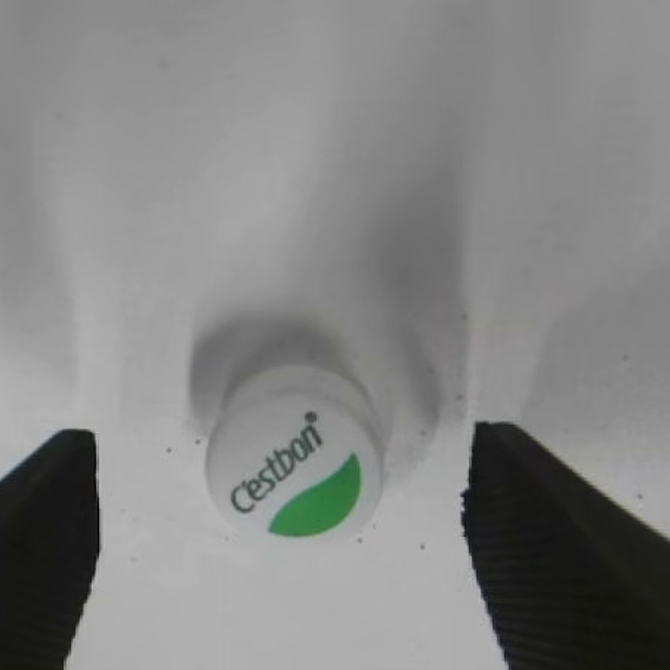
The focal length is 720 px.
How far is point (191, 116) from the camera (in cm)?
11.3
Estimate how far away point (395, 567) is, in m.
0.14
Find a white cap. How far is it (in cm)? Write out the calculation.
Pixel: (293, 457)
Edge pixels: (207, 452), (380, 452)
Size in the image = 380 - 207 = 173 px
True size ≈ 2.8 cm
Distance from the camera = focal length · true size / size in the image = 720 · 2.8 / 173 = 11.7 cm
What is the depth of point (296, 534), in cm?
12.1
